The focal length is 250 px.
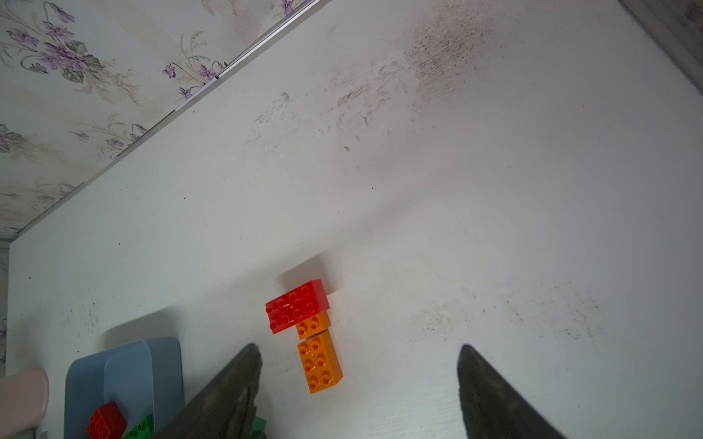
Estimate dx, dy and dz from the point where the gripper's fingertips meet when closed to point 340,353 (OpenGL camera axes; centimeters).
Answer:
(-1.5, -9.0, -17.8)

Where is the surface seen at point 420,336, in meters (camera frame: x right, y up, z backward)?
(0.068, -0.111, -0.249)

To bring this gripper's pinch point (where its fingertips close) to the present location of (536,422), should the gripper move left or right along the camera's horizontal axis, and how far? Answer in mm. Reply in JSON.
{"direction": "right", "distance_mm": 47}

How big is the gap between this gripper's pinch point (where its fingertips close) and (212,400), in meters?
0.048

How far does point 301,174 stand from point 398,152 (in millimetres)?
130

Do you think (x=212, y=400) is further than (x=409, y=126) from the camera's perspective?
No

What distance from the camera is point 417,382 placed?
24.3 cm

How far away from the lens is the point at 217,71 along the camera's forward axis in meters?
0.430

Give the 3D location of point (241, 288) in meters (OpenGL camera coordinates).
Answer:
(-0.151, -0.089, -0.331)

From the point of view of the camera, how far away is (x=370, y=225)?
285 mm

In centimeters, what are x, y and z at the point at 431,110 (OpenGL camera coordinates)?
(9.1, 11.6, -28.3)

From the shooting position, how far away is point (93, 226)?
1.539 ft

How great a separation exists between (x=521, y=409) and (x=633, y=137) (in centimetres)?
27.7

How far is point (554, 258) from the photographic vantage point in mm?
222

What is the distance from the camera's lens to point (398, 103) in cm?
29.9

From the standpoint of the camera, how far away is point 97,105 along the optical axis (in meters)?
0.448

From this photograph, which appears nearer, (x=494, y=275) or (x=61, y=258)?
(x=494, y=275)

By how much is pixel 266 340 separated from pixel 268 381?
0.142ft

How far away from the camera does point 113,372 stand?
384 mm

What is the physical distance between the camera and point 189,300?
0.358m

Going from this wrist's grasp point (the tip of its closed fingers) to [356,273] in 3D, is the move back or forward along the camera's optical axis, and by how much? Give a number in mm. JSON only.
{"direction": "forward", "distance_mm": 186}

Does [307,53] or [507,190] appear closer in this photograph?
[507,190]

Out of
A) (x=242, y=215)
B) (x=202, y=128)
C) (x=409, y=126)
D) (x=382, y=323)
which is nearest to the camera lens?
(x=382, y=323)

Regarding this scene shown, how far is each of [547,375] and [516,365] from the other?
0.075ft

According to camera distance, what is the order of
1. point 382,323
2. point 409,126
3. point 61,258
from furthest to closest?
point 61,258 → point 409,126 → point 382,323

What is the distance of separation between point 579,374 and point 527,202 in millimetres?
141

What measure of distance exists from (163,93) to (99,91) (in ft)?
0.306
